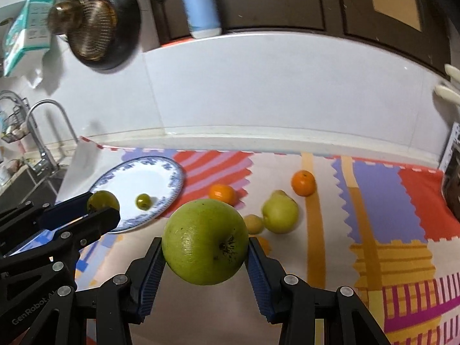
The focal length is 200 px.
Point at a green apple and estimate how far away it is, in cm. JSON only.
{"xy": [204, 236], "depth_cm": 9.1}
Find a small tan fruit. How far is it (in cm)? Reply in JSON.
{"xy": [253, 221], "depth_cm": 25.0}
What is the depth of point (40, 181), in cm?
54.8
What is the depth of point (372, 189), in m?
0.27
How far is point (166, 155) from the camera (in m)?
0.44
